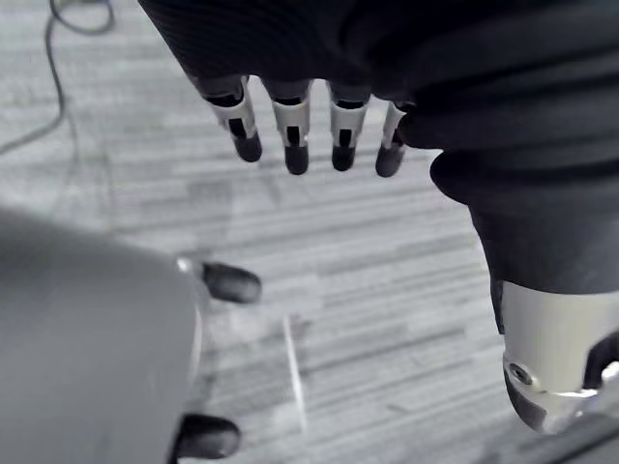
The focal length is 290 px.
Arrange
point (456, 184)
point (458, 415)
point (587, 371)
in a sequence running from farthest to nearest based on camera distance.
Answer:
point (458, 415) > point (587, 371) > point (456, 184)

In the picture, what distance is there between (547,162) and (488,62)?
0.021m

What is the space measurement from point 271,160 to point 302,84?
0.537 m

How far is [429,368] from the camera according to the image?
0.628 meters

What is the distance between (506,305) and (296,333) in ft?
1.732

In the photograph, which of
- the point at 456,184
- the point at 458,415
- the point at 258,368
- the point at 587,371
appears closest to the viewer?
the point at 456,184

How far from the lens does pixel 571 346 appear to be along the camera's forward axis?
0.279 ft

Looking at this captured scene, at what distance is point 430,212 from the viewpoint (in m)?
0.694

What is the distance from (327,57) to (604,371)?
0.127 meters

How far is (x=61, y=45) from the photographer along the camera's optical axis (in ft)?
1.879

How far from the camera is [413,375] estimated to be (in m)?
0.618

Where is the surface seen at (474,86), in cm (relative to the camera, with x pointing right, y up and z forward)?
(2.7, 2.7, 5.2)

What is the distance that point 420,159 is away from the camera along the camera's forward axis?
714mm

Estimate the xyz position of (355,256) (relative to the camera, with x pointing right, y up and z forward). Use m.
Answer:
(0.079, -0.037, 0.632)

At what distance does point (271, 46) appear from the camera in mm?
79

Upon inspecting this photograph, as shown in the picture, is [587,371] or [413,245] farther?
[413,245]

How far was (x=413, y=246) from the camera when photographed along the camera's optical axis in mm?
667

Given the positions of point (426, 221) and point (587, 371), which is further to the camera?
point (426, 221)

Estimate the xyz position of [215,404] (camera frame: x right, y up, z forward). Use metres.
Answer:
(-0.188, -0.298, 0.526)

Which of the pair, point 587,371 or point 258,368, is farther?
point 258,368

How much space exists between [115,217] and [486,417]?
86.3 cm

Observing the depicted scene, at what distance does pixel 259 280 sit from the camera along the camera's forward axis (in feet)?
1.895

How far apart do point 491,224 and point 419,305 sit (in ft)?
2.047
